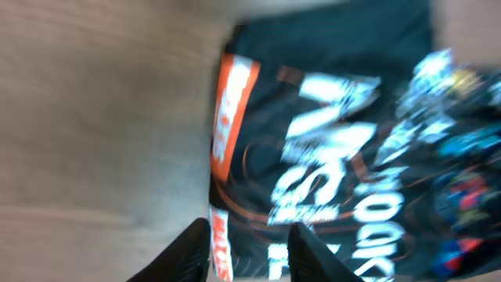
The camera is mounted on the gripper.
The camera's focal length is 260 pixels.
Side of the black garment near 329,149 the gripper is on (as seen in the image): left
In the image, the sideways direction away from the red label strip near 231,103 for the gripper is right.
